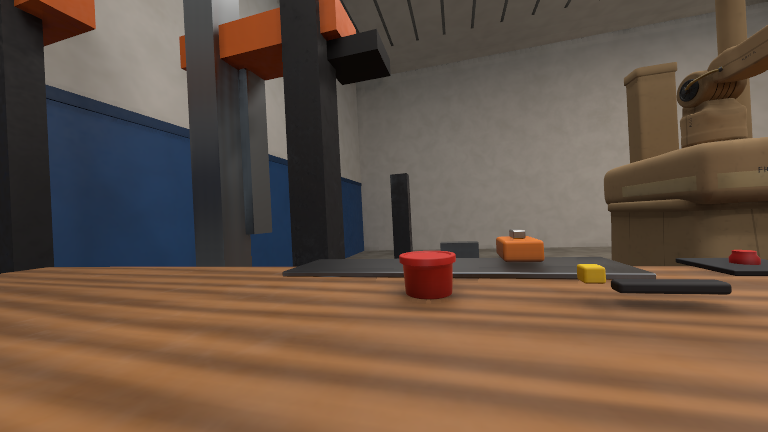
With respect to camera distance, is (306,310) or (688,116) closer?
(306,310)

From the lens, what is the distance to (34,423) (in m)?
0.15

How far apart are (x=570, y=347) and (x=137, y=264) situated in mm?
3054

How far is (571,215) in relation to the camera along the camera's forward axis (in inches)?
251.74

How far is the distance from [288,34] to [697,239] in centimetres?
143.9

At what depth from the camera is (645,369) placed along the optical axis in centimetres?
16.6

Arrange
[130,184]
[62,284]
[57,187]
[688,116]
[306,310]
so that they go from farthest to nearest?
[130,184] → [57,187] → [688,116] → [62,284] → [306,310]

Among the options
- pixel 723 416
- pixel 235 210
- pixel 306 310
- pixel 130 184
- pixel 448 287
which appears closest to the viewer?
pixel 723 416

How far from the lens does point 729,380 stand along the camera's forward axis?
0.15 meters

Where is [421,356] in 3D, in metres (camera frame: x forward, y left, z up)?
(0.195, -0.027, -0.102)

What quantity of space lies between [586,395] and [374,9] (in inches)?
252.42

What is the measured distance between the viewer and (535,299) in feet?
1.00

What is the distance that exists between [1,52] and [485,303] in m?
1.77

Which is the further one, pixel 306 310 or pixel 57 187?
pixel 57 187

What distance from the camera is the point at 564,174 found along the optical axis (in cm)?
642.3

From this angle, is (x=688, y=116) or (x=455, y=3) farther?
(x=455, y=3)

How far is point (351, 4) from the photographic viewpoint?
4977mm

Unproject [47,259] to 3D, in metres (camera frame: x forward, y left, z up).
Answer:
(1.045, 1.306, -0.169)

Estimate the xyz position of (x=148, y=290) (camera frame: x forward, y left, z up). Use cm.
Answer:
(44.7, 39.1, -12.4)

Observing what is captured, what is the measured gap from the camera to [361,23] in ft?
17.97

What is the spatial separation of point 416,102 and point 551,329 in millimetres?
7812

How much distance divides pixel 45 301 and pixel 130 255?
7.937 ft

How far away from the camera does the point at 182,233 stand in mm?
2659
